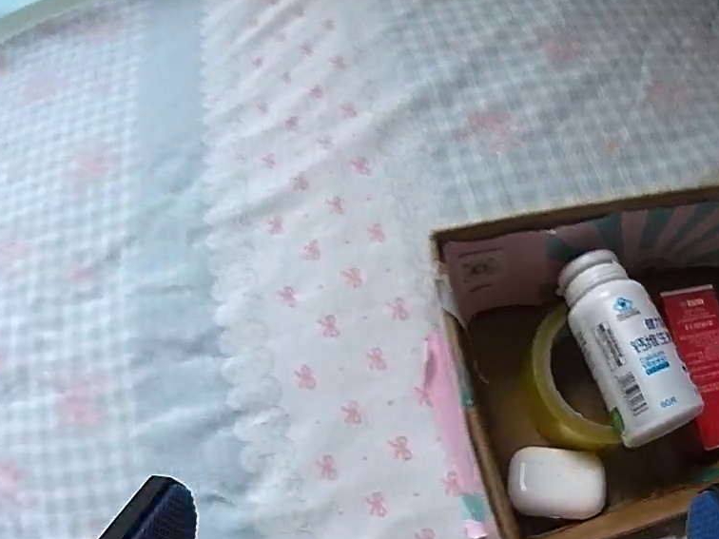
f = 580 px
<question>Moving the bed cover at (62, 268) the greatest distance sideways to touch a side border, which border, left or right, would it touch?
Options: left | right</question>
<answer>right</answer>
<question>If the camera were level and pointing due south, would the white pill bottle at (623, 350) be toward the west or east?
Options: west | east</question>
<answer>west</answer>
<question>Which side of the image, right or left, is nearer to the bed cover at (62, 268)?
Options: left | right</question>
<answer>left</answer>
